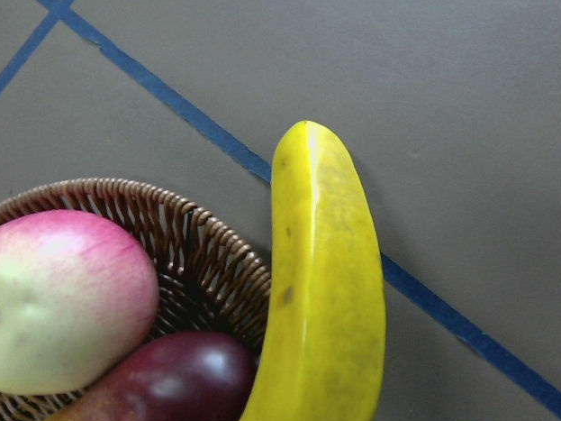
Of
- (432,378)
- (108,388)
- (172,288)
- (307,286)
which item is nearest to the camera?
(307,286)

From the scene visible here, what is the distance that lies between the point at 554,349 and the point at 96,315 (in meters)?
0.206

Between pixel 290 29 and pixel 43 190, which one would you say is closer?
pixel 43 190

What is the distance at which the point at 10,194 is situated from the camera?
26.5cm

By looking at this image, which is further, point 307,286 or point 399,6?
point 399,6

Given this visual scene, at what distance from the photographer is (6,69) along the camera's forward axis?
0.916 ft

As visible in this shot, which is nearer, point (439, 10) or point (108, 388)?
point (108, 388)

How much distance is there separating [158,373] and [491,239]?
0.549 ft

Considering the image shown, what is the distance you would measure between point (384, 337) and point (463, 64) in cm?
15.5

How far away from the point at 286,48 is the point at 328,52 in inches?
0.97

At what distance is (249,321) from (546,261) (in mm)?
147

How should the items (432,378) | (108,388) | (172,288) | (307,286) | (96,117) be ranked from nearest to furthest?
(307,286)
(108,388)
(432,378)
(172,288)
(96,117)

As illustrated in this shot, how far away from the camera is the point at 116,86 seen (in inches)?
10.26

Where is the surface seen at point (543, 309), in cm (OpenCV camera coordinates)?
(12.6, 4.8, 19.8)

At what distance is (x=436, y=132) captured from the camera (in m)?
0.220

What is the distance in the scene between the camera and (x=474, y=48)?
0.222m

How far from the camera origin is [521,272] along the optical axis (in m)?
0.202

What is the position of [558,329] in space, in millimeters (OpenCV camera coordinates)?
(132, 56, 196)

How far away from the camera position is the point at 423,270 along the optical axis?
0.693 feet

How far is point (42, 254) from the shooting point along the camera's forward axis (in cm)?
16.3

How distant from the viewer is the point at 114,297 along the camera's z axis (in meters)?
0.174

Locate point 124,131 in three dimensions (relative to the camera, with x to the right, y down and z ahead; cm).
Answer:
(-9.5, -4.9, 25.5)

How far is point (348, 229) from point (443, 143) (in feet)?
0.299
